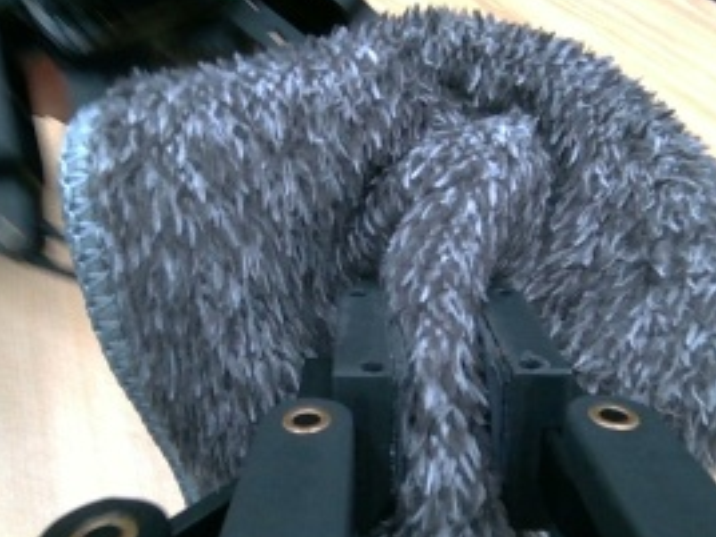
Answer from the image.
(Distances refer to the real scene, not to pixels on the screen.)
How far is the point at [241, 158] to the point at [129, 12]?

Best guess: 7.0 cm.

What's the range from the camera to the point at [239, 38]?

The camera is 15.2 cm from the point at [239, 38].

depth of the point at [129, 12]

Roughly 13.6 cm.

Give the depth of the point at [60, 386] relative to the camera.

It's about 23.3 cm away.

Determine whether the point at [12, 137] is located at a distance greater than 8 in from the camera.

no

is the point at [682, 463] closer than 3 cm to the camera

no

